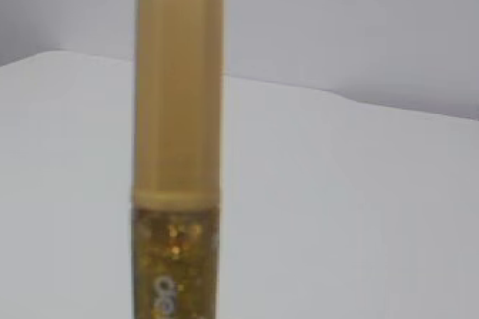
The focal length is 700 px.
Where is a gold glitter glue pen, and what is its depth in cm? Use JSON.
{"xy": [177, 214], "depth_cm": 10.1}
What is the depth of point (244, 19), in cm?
82.2
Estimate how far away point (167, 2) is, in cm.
9.8
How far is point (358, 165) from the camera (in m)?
0.619
